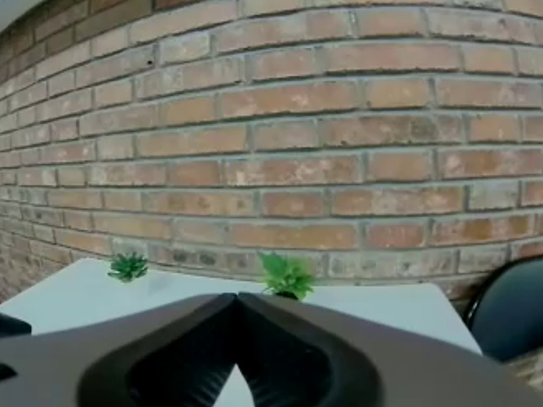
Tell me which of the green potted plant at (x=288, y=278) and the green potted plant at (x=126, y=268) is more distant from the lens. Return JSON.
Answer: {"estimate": "green potted plant at (x=126, y=268)"}
